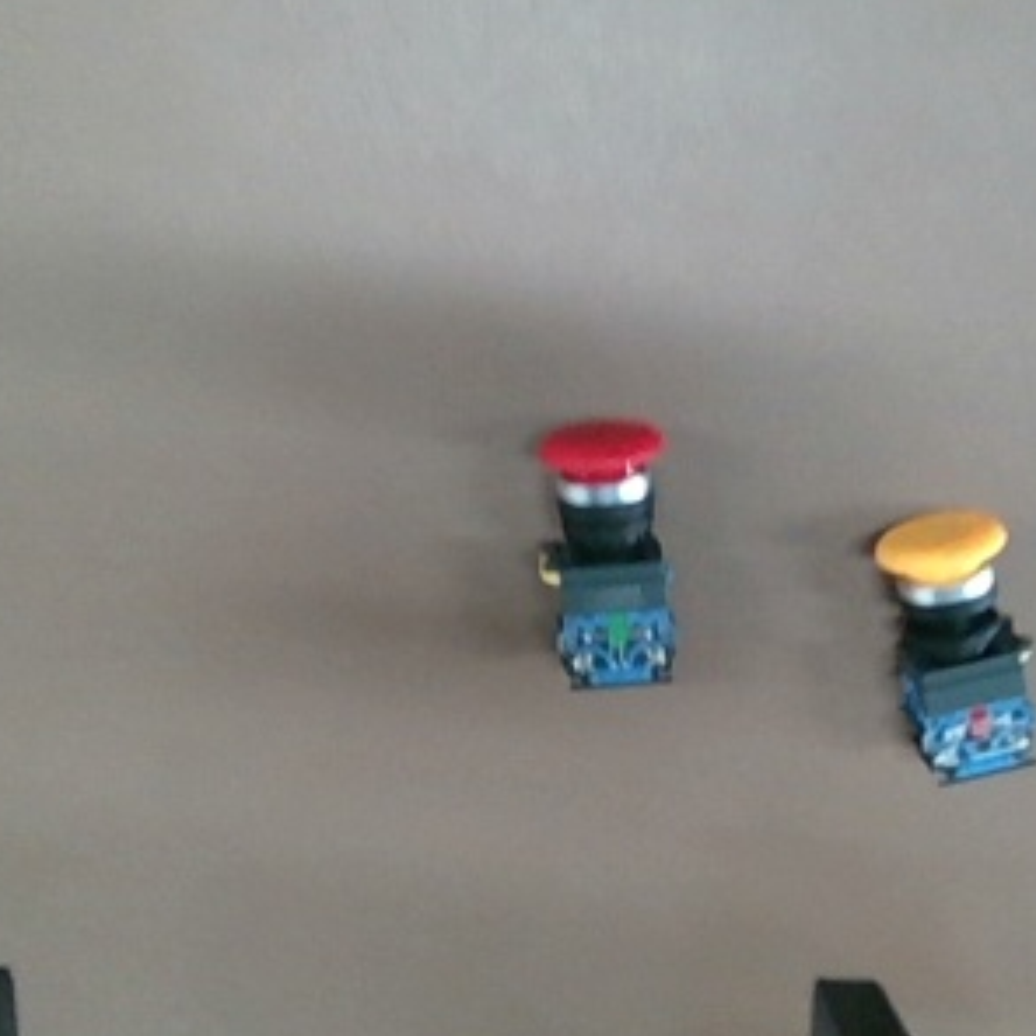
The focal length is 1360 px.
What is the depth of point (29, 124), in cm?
39.9
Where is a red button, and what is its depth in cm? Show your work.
Location: (596, 453)
Opposite edges: (540, 451), (659, 451)
Apparent span = 659 - 540 = 119 px
Physical span ~ 3.5 cm
Depth = focal length * physical span / apparent span = 1360 * 3.5 / 119 = 40.0 cm
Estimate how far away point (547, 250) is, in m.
0.407
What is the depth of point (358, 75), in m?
0.395
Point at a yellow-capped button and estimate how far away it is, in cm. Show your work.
Location: (946, 547)
Opposite edges: (876, 557), (1004, 541)
Apparent span = sqrt((1004 - 876)**2 + (557 - 541)**2) = 129 px
Physical span ~ 3.8 cm
Depth = focal length * physical span / apparent span = 1360 * 3.8 / 129 = 40.1 cm
